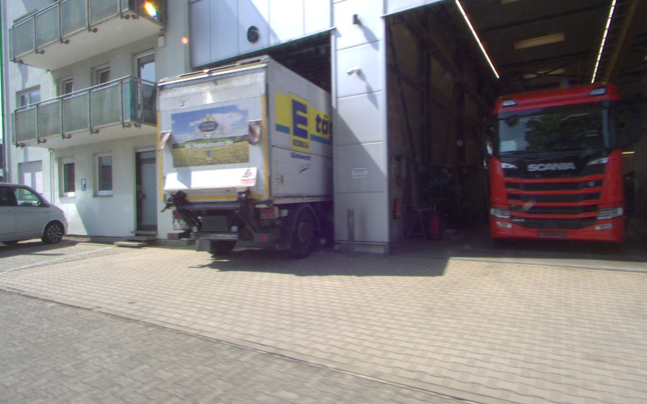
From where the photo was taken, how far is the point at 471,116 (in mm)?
20985

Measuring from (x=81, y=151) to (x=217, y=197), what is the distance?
9.10 m

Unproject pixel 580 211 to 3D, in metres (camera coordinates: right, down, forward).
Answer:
(5.04, 0.18, 8.05)

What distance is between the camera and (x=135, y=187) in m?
12.2

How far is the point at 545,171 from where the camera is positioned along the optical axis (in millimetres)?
8302

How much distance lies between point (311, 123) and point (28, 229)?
958 cm

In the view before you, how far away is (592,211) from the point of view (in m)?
7.98

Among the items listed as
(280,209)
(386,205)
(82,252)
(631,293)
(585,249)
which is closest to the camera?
(631,293)

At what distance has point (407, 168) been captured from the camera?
1129 centimetres

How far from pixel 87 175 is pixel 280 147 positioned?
952 centimetres

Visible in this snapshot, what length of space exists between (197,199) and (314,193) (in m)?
2.46

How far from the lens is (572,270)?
6642mm

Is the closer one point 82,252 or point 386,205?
point 386,205

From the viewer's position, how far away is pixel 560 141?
9.65 m

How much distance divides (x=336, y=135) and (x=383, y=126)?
3.65 feet

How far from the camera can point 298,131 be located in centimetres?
794

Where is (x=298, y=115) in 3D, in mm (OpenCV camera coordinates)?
(-494, -1649, 7929)

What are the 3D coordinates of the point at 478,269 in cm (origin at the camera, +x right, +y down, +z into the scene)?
(263, 110, 692)

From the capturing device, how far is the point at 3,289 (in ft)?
21.2

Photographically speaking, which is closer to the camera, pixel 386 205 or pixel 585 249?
pixel 386 205

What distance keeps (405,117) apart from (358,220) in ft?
15.5

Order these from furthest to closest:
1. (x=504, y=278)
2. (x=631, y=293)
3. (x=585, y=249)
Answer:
(x=585, y=249) → (x=504, y=278) → (x=631, y=293)
